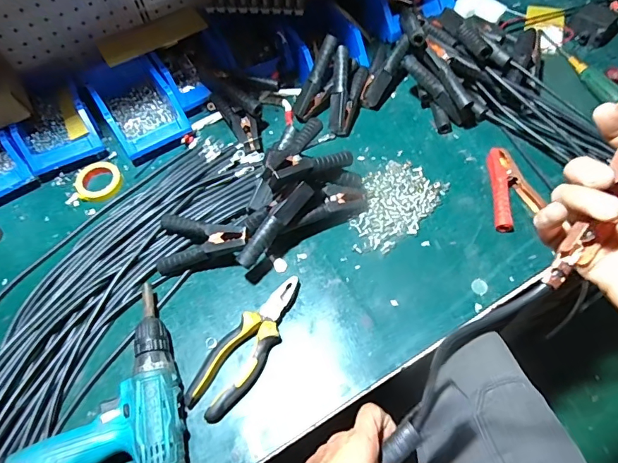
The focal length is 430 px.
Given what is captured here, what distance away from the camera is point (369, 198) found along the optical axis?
647mm

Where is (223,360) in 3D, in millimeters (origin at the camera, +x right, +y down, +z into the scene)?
(-105, 159, 530)

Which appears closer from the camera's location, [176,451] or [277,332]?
[176,451]

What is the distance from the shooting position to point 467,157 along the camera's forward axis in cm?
69.1

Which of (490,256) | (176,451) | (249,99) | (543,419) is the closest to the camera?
(176,451)

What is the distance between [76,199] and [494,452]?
684 millimetres

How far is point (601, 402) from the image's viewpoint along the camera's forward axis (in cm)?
113.4

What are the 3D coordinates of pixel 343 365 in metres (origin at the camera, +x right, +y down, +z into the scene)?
(0.043, 0.167, 0.533)

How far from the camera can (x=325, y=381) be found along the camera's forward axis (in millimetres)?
528

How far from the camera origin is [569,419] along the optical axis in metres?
1.16

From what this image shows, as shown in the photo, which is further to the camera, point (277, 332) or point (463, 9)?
point (463, 9)

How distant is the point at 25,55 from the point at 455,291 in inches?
30.78

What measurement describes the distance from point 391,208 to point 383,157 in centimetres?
11.1

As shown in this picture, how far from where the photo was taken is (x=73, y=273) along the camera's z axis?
1.992ft

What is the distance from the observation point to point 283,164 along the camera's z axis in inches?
21.33

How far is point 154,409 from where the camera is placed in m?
0.47

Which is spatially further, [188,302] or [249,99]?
[249,99]

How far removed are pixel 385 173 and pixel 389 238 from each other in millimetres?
120

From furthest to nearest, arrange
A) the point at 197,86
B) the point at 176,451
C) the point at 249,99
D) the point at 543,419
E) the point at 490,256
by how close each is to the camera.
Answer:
the point at 197,86 → the point at 249,99 → the point at 490,256 → the point at 543,419 → the point at 176,451

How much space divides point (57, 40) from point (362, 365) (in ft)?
2.37

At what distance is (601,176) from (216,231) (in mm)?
443

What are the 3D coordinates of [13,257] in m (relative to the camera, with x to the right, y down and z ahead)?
(-0.445, 0.040, 0.645)

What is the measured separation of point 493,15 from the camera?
809 millimetres
